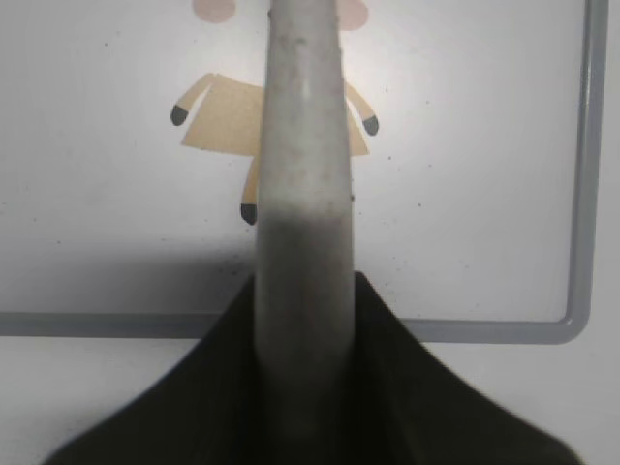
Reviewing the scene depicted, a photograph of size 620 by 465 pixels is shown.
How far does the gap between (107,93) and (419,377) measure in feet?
0.434

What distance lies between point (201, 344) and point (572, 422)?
153mm

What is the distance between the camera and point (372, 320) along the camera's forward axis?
94 mm

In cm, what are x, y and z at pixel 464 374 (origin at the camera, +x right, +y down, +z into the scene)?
(5.5, 5.7, 17.2)

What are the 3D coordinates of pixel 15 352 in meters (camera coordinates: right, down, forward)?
(-0.103, 0.048, 0.166)

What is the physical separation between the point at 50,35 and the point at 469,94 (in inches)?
5.39

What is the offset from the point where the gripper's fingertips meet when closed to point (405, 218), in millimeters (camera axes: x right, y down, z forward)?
(33, -24, 40)

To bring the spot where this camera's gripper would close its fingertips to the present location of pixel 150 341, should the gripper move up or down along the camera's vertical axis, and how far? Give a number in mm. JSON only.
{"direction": "down", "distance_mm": 19}

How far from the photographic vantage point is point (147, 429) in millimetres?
62

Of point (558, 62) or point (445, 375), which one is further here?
point (558, 62)

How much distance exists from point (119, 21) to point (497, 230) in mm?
142

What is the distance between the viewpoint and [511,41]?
6.21 inches

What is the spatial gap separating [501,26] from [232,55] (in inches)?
3.49

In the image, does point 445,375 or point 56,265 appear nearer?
point 445,375

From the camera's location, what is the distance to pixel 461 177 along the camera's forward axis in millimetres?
161

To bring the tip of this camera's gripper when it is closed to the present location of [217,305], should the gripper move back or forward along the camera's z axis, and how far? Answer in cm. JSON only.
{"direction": "forward", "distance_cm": 4.1}

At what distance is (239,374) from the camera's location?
0.253 ft

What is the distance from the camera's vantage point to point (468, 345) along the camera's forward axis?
0.172 meters

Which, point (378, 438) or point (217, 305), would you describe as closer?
point (378, 438)

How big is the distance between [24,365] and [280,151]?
0.467ft

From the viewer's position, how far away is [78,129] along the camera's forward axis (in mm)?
156

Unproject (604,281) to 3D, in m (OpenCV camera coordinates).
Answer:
(0.104, 0.024, 0.170)

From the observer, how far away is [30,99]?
0.154m

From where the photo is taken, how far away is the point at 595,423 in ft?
0.572

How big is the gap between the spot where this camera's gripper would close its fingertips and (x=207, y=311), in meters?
0.054
